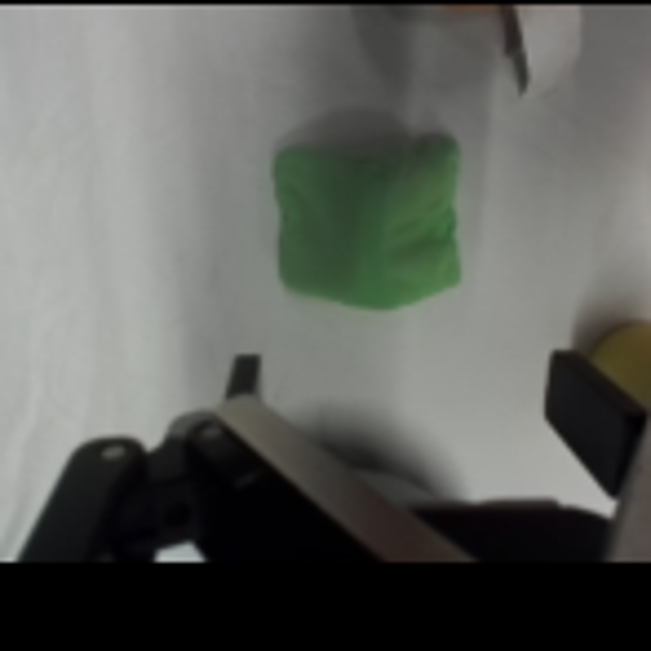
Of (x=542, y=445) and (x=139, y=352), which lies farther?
(x=542, y=445)

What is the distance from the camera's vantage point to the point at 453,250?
0.952 feet

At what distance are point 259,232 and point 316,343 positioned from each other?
7.4 cm

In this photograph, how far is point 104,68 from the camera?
0.260 meters

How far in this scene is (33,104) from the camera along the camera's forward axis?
0.264m

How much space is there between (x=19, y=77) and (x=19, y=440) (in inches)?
8.52

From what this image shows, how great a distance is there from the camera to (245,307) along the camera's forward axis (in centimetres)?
30.8

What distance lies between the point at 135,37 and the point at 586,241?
26.3 centimetres

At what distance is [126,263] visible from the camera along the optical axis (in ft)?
0.970

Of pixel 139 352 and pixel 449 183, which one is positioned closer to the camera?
pixel 449 183

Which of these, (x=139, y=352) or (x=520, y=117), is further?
(x=139, y=352)

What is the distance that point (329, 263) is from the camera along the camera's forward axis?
26.7 centimetres

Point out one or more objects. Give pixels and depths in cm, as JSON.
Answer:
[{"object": "green triangle", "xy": [369, 219], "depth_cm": 25.4}]

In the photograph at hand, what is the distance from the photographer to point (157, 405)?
0.328 m

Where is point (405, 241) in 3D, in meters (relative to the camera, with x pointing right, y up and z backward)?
(0.039, 0.042, -0.266)

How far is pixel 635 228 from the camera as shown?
29.9 cm

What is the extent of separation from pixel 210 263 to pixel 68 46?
13.1 centimetres

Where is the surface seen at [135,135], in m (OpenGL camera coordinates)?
(-0.100, 0.101, -0.272)
